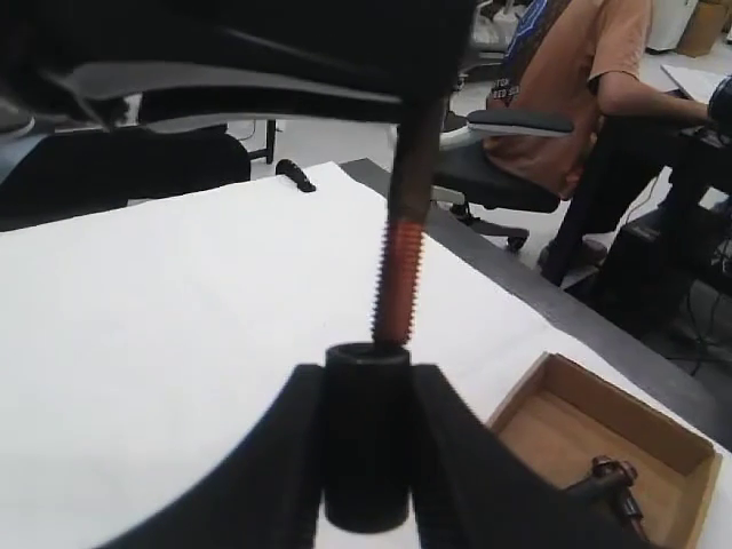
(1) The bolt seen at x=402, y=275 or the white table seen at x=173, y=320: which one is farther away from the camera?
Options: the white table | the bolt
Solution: the white table
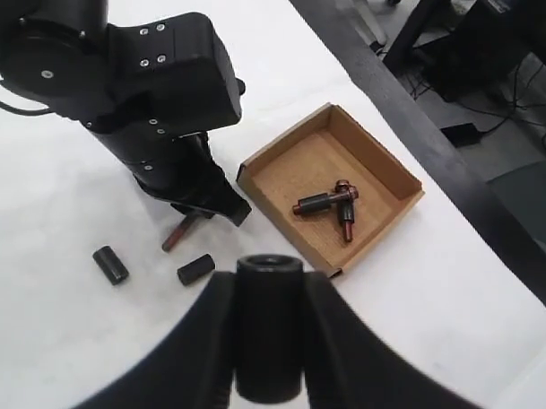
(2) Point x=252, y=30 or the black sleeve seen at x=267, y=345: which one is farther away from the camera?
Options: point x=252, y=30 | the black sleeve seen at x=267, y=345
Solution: point x=252, y=30
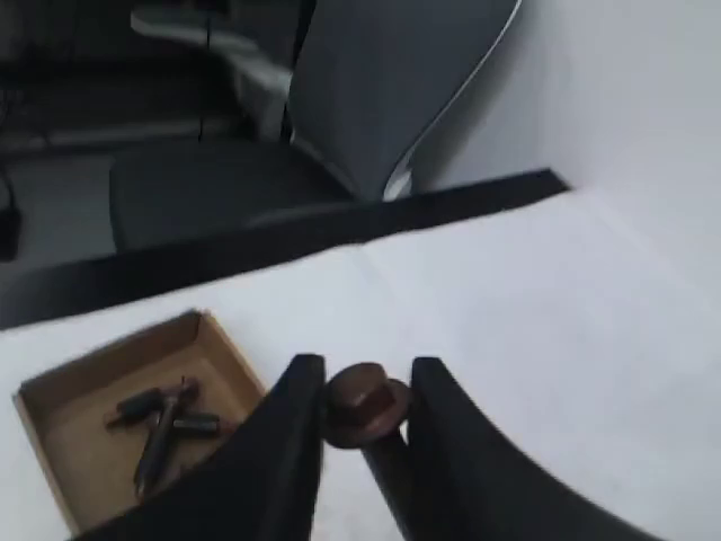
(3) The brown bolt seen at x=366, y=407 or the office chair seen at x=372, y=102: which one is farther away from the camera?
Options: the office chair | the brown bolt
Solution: the office chair
